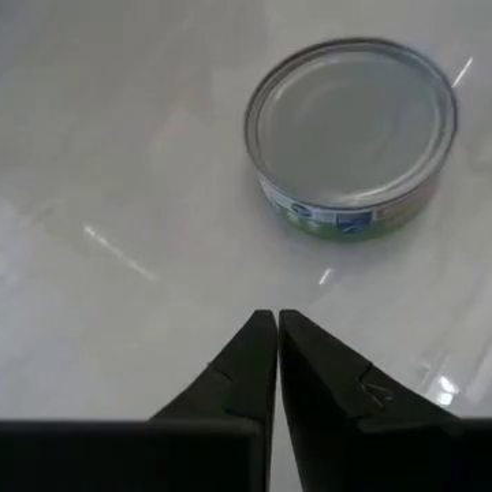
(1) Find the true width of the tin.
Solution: 8.4 cm
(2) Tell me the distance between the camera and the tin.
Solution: 18.2 cm
